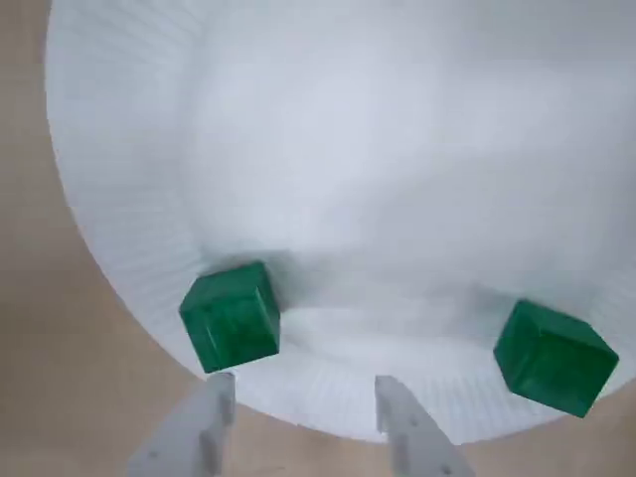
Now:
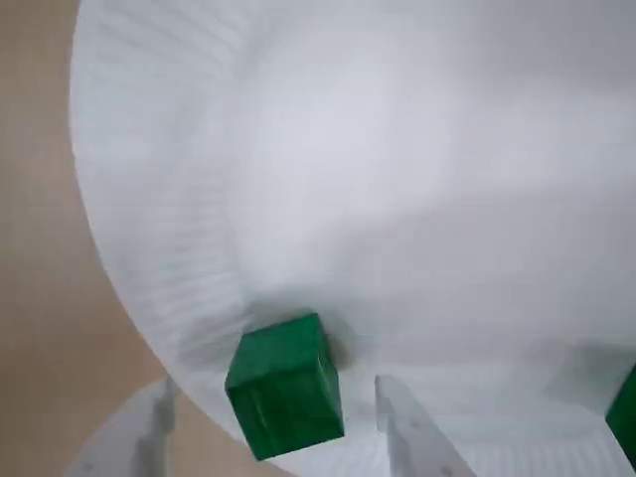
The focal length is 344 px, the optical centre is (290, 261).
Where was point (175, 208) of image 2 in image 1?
[132, 168]
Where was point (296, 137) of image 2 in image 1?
[236, 114]
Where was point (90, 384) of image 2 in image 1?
[53, 329]
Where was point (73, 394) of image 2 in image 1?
[36, 338]
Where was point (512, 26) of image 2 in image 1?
[402, 36]
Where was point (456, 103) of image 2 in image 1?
[360, 96]
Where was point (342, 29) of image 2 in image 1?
[272, 29]
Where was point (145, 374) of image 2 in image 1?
[104, 319]
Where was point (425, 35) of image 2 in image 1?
[336, 39]
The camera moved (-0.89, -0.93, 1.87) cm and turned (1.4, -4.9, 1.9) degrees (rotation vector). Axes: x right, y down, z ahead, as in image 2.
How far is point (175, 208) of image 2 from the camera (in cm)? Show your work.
Same point in image 1: (132, 168)
Lens distortion: small
Without the rotation = (132, 168) rotated by (-1.4, 4.9, -1.9) degrees = (164, 185)
Parallax in y = 185 - 208 = -23 px
Pixels from centre = 185 - 261 = -76 px
Depth = (focal length × move down - pixels from centre × move ahead) / parallax = (344 × (-0.93) - (-76) × 1.87) / (-23) = (-319.92 - (-142.12)) / (-23) = -177.8 / (-23) = 7.7 cm
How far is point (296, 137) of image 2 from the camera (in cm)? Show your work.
Same point in image 1: (236, 114)
Lens distortion: small
Without the rotation = (236, 114) rotated by (-1.4, 4.9, -1.9) degrees = (262, 127)
Parallax in x = 262 - 296 = -34 px
Pixels from centre = 262 - 290 = -28 px
Depth = (focal length × move right - pixels from centre × move ahead) / parallax = (344 × (-0.89) - (-28) × 1.87) / (-34) = (-306.16 - (-52.36)) / (-34) = -253.8 / (-34) = 7.5 cm
